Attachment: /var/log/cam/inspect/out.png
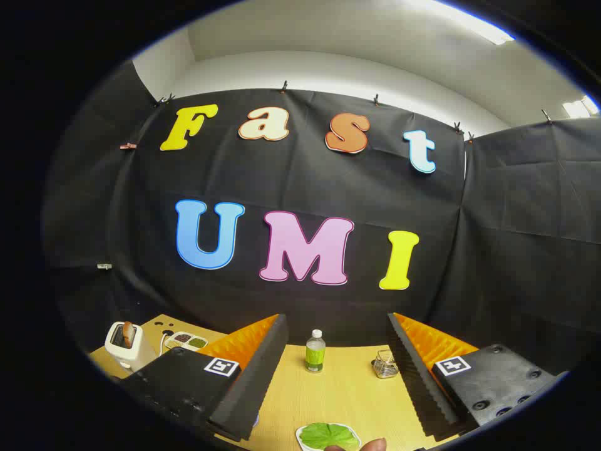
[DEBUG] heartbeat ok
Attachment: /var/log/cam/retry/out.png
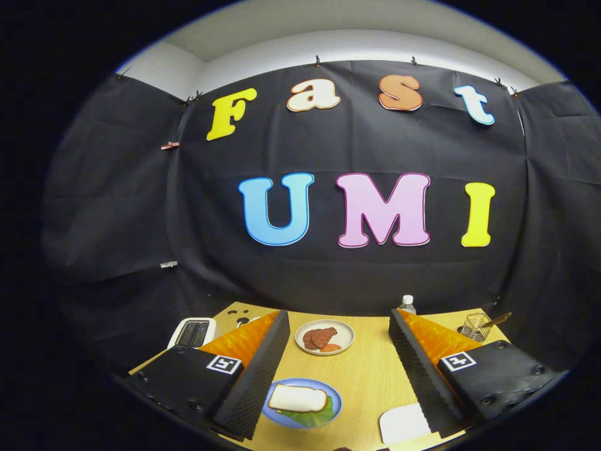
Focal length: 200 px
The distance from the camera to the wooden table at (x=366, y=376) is 387 mm.
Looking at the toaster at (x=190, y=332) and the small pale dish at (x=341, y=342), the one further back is the small pale dish.
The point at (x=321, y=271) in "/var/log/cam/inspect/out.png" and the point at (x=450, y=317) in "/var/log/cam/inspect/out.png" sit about 707 mm from each other.
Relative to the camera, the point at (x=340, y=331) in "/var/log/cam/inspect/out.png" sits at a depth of 788 mm.
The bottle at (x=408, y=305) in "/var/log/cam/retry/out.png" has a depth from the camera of 479 mm.
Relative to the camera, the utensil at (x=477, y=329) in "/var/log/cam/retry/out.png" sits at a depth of 364 mm.
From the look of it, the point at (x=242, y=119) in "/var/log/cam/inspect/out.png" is 906 mm from the camera.
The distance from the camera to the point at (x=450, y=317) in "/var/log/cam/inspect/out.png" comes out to 704 mm.
